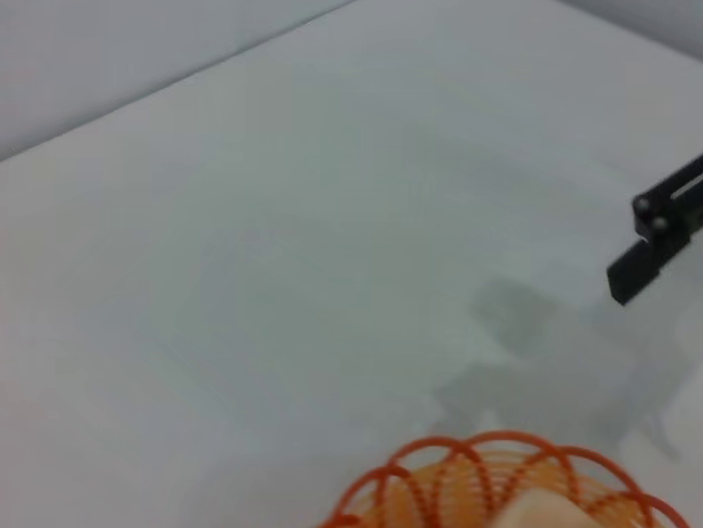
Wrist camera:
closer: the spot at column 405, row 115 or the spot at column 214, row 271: spot at column 214, row 271
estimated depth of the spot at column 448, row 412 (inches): 16.2
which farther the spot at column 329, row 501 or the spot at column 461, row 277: spot at column 461, row 277
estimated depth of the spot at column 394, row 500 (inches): 12.3
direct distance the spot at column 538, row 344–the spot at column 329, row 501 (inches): 6.2
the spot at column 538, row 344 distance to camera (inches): 18.3
